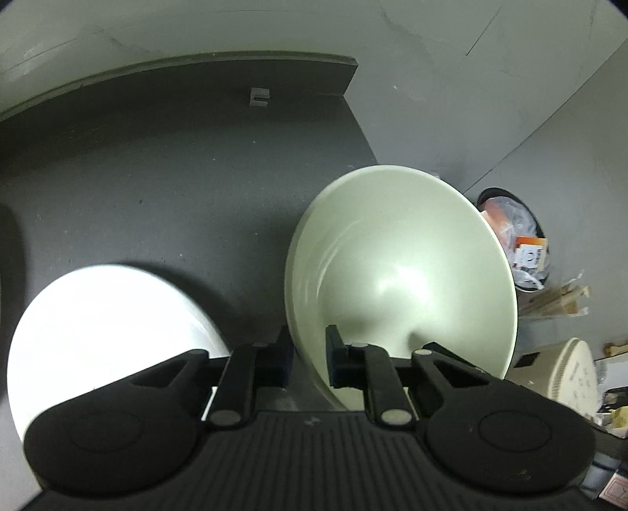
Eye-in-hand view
### Nearer to camera: the bowl at (400,275), or the dark grey counter at (157,189)? Tell me briefly.
The bowl is closer.

### Nearer to camera: the surface at (433,135), or the white plate at (106,326)? Tell me briefly.
The white plate at (106,326) is closer.

### Nearer to camera: the surface at (473,109), or the surface at (467,173)? Tell me briefly.
The surface at (473,109) is closer.

### Nearer to camera: the surface at (86,289), or the surface at (406,102)? Tell me briefly.
The surface at (86,289) is closer.

### Estimate how far from the lens the surface at (329,317) is. Tell me briefly.
Looks like 16.1 cm.

